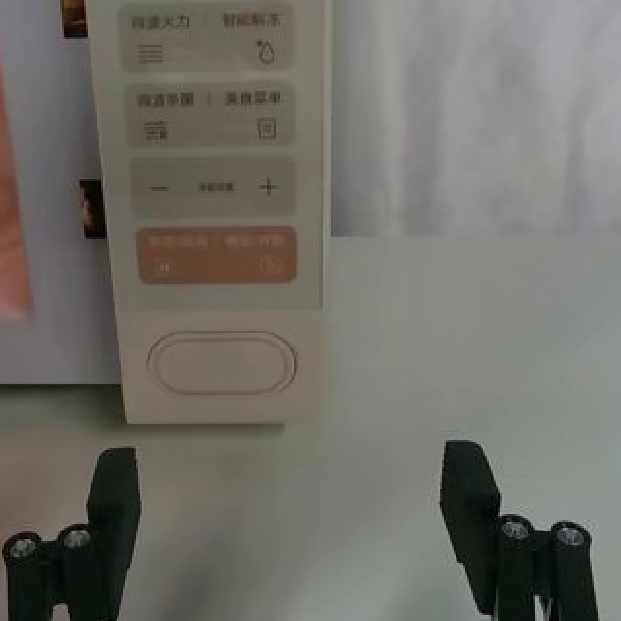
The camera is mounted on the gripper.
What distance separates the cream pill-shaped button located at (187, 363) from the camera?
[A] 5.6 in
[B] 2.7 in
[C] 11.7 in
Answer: [C] 11.7 in
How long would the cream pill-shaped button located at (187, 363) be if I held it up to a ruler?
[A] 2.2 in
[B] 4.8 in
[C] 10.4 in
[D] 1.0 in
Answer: [A] 2.2 in
